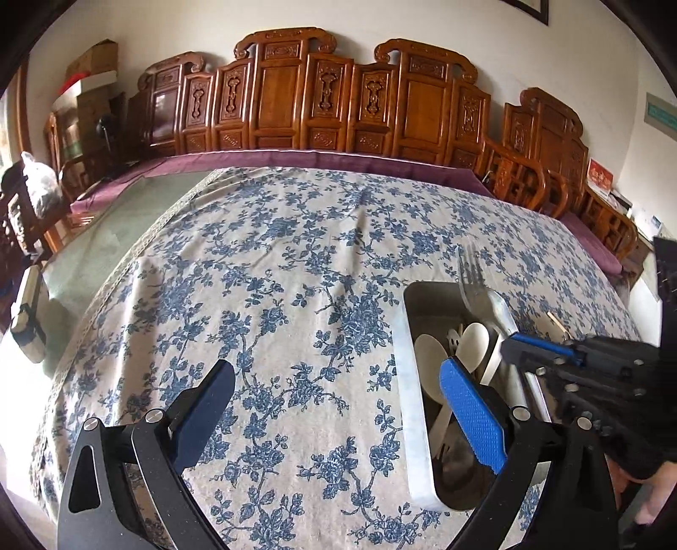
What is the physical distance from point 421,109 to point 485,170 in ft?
1.390

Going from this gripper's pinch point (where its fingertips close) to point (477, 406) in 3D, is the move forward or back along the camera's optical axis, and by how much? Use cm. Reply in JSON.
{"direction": "back", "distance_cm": 5.6}

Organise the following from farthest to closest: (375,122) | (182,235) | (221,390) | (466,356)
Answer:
(375,122) → (182,235) → (466,356) → (221,390)

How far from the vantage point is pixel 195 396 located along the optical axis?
0.250 ft

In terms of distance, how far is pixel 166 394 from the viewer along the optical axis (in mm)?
191

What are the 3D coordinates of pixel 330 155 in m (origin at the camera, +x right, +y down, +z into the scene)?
(-0.032, -0.581, 1.033)

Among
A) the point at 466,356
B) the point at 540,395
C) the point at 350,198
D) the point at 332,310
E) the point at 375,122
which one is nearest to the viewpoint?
the point at 540,395

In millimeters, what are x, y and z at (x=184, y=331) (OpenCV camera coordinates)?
(-167, 47, 245)

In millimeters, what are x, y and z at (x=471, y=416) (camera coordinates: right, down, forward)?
(48, 46, 77)

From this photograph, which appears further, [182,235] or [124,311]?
[182,235]

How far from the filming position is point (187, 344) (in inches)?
9.23

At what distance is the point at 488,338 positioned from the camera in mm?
234

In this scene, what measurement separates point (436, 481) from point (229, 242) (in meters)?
0.389

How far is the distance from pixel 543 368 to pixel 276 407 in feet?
0.671

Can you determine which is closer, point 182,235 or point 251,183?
point 182,235

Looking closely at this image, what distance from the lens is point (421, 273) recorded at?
1.118 ft

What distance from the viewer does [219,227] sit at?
38.8 centimetres

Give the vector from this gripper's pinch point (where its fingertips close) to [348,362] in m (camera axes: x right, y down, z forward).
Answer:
(0.010, 0.036, 0.109)

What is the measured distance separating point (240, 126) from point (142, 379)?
1.277m

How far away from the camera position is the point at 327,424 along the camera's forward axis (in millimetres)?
195

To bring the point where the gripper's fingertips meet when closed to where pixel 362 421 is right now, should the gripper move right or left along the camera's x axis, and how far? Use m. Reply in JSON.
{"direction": "right", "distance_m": 0.021}

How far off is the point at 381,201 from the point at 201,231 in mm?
334

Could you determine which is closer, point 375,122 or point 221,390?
point 221,390

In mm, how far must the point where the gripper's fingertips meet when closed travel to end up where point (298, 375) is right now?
111

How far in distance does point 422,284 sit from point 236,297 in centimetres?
20.5

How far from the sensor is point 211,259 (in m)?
0.328

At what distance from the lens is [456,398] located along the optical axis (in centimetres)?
9.1
